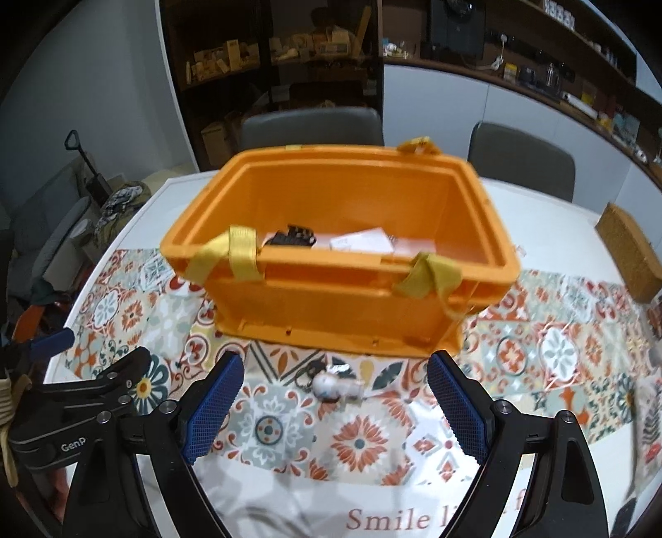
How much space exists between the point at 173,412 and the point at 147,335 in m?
0.316

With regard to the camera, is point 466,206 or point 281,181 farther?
point 281,181

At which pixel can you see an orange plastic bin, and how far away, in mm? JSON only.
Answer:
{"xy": [344, 306], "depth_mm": 213}

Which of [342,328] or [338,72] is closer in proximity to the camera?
[342,328]

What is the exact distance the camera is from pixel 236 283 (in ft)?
0.648

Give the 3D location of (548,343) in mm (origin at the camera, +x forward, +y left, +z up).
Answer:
(252, -292, -80)

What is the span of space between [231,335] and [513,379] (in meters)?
0.346

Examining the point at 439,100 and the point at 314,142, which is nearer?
the point at 314,142

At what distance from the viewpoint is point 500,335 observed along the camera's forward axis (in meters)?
0.270

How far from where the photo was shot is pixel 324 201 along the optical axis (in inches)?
12.78

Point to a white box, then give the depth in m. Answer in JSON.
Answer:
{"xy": [362, 244], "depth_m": 0.328}

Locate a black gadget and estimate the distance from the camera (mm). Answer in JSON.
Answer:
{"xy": [296, 238], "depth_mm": 299}

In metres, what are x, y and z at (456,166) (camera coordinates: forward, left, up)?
(0.254, -0.144, 0.140)

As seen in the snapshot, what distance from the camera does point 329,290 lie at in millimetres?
182

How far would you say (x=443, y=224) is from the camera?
0.992 feet

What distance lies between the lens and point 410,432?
21.5 centimetres

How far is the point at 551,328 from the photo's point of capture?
264 mm

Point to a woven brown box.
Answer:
[629, 253]

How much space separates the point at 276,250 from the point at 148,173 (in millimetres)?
1873

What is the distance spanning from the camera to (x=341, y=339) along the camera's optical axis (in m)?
0.266

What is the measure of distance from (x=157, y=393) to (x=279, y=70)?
4.891ft
